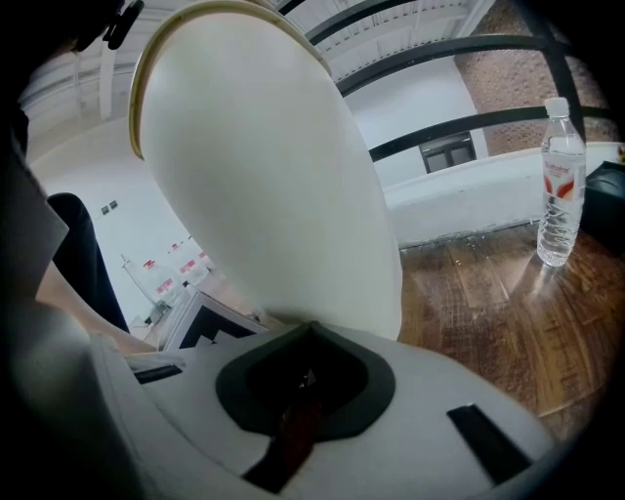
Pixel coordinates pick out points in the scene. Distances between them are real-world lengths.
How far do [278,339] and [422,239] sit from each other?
0.364 m

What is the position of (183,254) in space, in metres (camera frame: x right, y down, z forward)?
(-1.701, 0.077, 1.590)

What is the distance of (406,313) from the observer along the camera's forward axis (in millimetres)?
209

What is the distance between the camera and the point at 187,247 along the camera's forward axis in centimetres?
165.2

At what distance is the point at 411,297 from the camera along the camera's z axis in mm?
228

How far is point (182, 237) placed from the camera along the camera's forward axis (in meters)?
1.619

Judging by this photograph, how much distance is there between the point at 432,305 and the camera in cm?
19.3

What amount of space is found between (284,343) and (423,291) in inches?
10.25

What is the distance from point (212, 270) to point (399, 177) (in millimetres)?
4433

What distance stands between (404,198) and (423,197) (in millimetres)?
50

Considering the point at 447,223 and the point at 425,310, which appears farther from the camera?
the point at 447,223

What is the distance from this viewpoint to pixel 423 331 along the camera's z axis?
0.560 feet

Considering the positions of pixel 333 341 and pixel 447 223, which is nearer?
pixel 333 341

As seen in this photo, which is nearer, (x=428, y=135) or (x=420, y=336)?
(x=420, y=336)

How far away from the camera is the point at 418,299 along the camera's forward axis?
0.216 meters

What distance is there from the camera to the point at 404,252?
31.9cm

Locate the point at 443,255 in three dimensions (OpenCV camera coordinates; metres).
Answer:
(0.275, 0.014, 0.248)

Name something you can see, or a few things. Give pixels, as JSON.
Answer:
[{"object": "water bottle", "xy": [559, 186]}]
